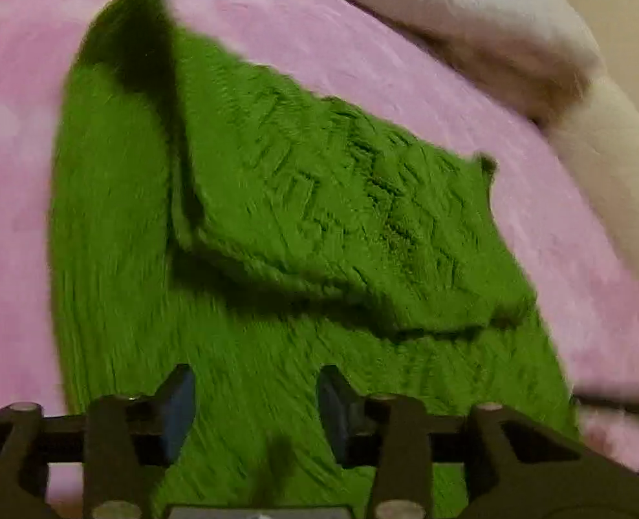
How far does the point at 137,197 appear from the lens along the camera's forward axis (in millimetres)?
208

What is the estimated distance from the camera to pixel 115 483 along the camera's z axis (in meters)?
0.06

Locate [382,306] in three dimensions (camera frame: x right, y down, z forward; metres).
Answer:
(0.032, 0.023, 0.241)

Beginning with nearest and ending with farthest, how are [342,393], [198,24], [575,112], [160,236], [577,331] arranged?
[342,393] → [160,236] → [198,24] → [577,331] → [575,112]

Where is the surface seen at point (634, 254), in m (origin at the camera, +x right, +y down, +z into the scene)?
(0.749, -0.011, 0.969)

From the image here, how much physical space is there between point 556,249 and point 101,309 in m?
0.66

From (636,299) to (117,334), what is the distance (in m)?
1.05

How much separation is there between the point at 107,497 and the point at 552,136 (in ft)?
4.50

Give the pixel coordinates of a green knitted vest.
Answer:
[333,207]

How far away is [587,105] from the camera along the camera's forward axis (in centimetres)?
112.5

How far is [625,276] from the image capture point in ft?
3.03

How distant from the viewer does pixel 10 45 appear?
0.23m

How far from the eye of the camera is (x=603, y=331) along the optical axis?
1.967 feet

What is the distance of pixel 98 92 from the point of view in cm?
23.1

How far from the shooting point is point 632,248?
3.199ft

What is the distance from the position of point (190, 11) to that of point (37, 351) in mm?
382

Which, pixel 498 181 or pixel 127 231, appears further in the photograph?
pixel 498 181

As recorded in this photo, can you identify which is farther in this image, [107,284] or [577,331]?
[577,331]
